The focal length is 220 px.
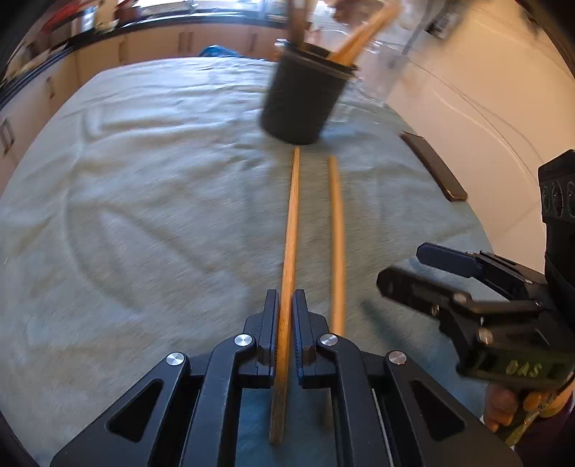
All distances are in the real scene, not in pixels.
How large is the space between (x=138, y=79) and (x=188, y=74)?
0.308 ft

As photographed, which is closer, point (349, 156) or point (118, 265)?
point (118, 265)

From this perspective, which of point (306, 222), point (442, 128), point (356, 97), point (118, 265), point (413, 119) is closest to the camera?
point (118, 265)

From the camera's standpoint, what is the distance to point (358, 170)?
22.8cm

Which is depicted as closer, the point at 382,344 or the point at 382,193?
the point at 382,344

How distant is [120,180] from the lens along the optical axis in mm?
140

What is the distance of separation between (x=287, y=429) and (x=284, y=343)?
54mm

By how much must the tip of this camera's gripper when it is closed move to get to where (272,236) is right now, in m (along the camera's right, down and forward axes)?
(-0.009, -0.037, 0.023)

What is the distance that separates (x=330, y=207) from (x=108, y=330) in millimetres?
188

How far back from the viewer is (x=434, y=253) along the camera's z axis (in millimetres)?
154

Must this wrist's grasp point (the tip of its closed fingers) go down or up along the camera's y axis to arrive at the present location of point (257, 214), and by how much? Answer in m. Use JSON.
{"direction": "up", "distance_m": 0.053}

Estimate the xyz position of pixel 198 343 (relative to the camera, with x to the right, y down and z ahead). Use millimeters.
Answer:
(-47, 57, 105)

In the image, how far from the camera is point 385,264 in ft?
0.555

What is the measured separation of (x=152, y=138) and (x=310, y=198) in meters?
0.166

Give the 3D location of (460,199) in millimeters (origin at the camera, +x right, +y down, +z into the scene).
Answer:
(300, -68, 289)

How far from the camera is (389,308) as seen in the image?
0.148 metres

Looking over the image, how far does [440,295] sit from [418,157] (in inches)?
12.90

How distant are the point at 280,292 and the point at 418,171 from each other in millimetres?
291

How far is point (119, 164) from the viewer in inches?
5.79

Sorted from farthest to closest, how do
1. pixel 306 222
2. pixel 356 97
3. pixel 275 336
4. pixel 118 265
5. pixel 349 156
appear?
pixel 356 97 → pixel 349 156 → pixel 306 222 → pixel 118 265 → pixel 275 336

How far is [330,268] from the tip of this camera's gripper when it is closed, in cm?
4.1

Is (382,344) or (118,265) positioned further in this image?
(382,344)

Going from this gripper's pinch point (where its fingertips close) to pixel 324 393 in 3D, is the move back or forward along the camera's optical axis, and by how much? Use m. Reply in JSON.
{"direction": "back", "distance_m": 0.024}

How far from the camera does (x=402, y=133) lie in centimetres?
33.9

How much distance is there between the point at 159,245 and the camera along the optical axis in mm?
127

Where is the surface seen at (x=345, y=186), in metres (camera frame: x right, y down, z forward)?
(0.058, -0.051, 0.205)

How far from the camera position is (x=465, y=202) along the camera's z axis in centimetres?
30.1
